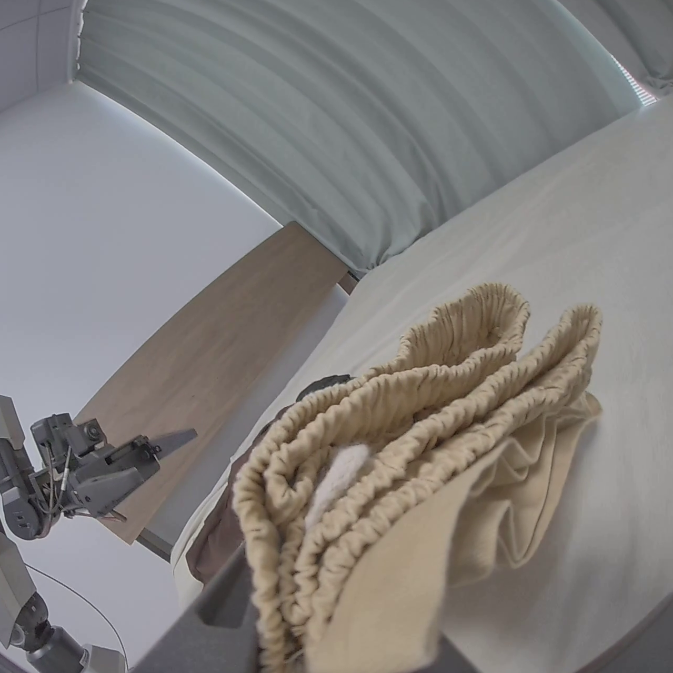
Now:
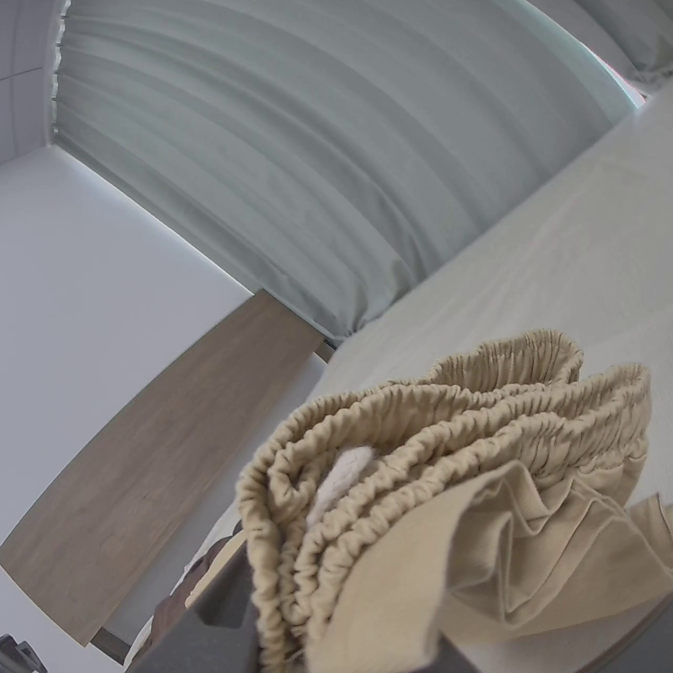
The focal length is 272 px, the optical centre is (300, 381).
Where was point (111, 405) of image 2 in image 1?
[157, 317]
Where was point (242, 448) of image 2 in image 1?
[279, 357]
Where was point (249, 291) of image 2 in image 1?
[279, 223]
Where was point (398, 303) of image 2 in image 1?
[416, 243]
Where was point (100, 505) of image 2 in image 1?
[151, 405]
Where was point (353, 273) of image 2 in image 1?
[382, 211]
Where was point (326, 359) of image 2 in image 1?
[348, 291]
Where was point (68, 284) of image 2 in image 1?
[107, 209]
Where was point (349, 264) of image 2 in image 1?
[379, 203]
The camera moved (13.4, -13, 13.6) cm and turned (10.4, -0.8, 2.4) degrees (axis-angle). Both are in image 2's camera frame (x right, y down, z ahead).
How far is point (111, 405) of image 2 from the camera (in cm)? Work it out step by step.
Same point in image 1: (157, 317)
Lens distortion: too large to triangulate
Estimated depth ≈ 85.7 cm
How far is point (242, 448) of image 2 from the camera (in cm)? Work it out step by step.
Same point in image 1: (279, 357)
Lens distortion: small
With the camera's turn undone = (279, 357) rotated by (-10.4, 0.8, -2.4) degrees = (283, 407)
Parallax in x = 283 - 242 = 41 px
Pixels from centre = 283 - 300 = -17 px
Depth = (focal length · move right - pixels from centre · move ahead) / parallax = (272 · 13.4 - (-17) · 13.6) / 41 = (3644.8 - (-231.2)) / 41 = 3876 / 41 = 94.5 cm
